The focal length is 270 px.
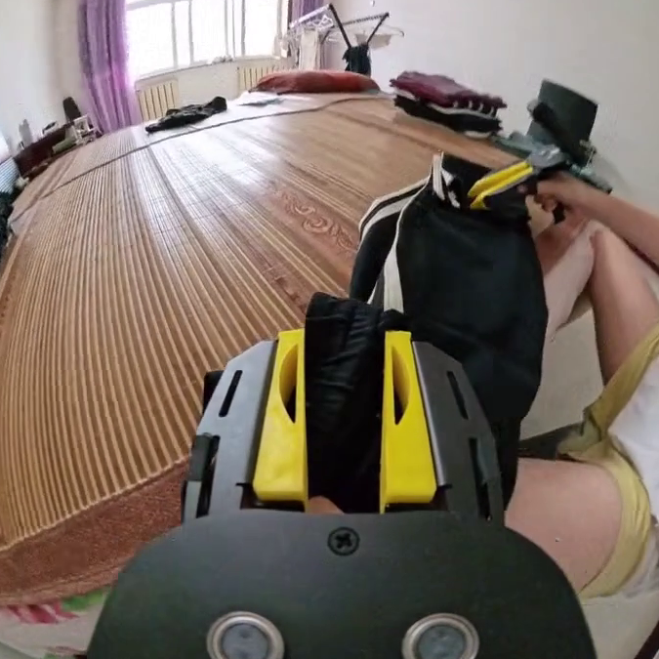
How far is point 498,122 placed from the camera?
3.360 feet

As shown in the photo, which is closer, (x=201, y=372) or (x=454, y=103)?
(x=201, y=372)

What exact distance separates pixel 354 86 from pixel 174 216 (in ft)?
6.770

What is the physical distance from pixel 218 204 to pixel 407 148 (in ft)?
2.104

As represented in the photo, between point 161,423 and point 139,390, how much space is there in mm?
54

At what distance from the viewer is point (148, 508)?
18.8 cm

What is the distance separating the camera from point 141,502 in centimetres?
19.0

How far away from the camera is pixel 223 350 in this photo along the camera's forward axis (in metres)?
0.301

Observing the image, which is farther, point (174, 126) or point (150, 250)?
point (174, 126)

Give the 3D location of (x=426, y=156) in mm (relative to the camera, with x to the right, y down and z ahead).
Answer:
(297, -541, 727)

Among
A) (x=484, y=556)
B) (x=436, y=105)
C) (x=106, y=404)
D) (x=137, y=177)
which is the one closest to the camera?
(x=484, y=556)

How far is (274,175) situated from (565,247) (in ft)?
2.345

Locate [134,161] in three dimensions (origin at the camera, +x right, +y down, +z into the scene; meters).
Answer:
(-0.736, -0.619, 0.761)

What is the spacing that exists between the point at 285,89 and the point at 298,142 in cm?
131.6

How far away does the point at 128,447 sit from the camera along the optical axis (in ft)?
0.725

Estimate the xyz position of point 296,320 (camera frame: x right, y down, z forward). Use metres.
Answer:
(-0.040, -0.010, 0.327)

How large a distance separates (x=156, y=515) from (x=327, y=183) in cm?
65.0

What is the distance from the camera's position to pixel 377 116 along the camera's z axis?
104.9 cm

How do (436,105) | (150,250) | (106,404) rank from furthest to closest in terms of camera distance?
(436,105) > (150,250) > (106,404)

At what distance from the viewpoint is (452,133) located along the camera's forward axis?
94.4 centimetres

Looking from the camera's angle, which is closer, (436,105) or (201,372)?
(201,372)

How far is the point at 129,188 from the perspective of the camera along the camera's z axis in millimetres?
602

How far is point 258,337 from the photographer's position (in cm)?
31.2
